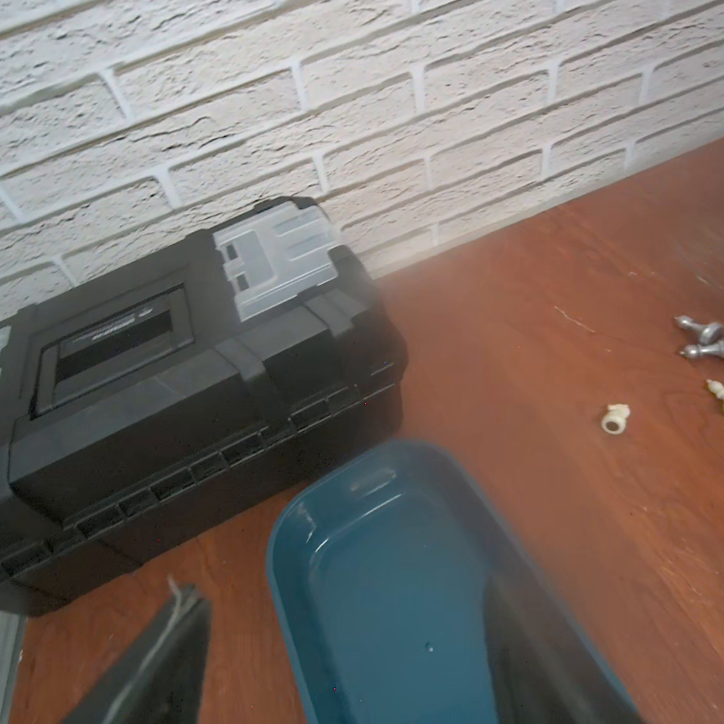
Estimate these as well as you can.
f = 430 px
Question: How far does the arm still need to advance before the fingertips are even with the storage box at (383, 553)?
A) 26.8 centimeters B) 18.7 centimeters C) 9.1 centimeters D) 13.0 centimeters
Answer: B)

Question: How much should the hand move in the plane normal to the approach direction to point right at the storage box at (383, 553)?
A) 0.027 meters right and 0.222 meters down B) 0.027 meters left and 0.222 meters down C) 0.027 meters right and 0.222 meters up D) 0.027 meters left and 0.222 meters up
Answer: A)

